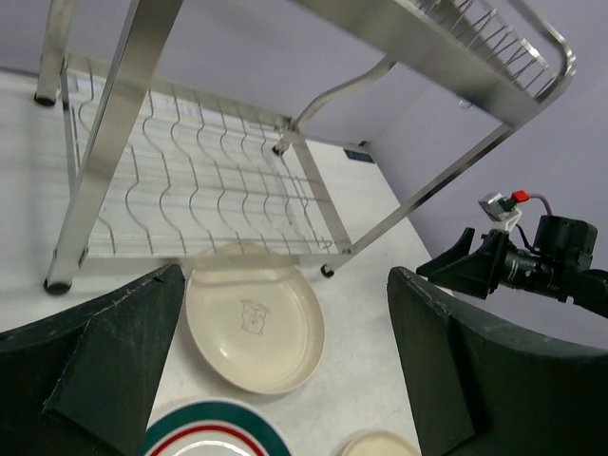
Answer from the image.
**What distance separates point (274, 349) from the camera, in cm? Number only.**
47.0

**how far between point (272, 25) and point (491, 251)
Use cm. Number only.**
48.7

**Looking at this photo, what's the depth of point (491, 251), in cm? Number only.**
54.0

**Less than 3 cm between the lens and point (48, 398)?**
No.

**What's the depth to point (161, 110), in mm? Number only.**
591

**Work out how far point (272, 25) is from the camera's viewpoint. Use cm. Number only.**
59.5

